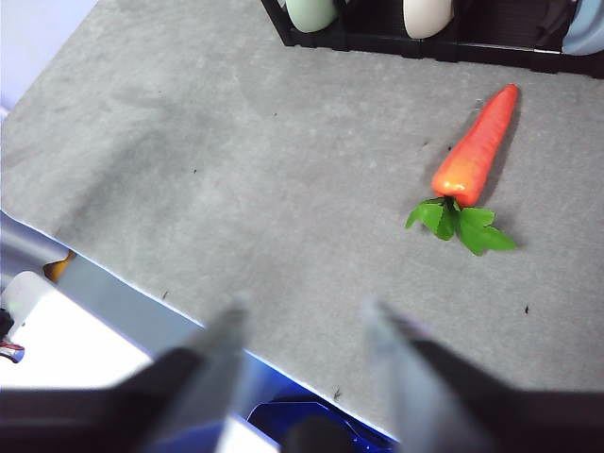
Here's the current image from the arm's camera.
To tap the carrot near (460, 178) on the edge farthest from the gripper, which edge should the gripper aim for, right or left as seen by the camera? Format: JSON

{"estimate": "right"}

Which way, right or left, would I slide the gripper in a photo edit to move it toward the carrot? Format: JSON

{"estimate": "right"}

